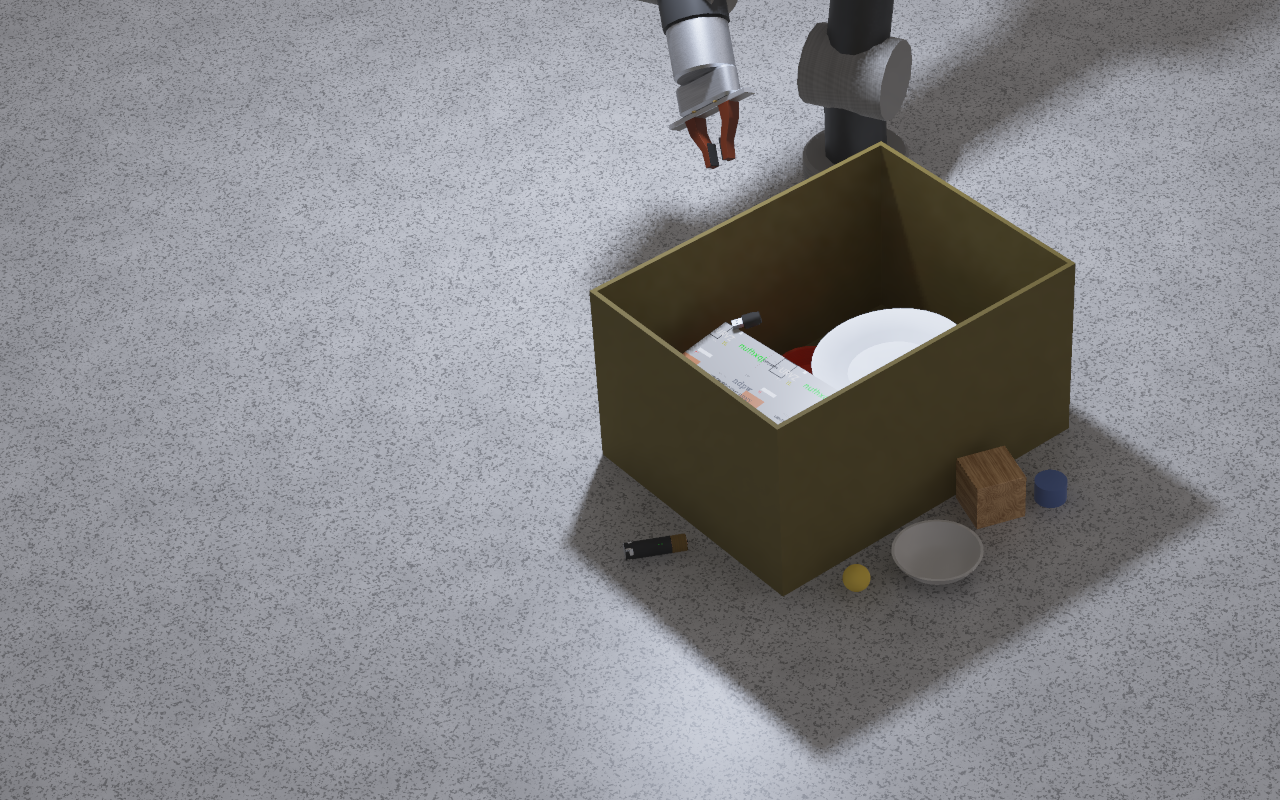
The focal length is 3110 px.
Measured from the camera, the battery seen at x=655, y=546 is 320 cm away.
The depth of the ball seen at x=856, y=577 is 313 cm.
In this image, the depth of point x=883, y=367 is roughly 308 cm.
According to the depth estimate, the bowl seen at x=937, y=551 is 319 cm from the camera.
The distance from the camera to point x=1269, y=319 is 346 cm.
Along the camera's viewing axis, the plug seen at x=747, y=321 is 328 cm out.
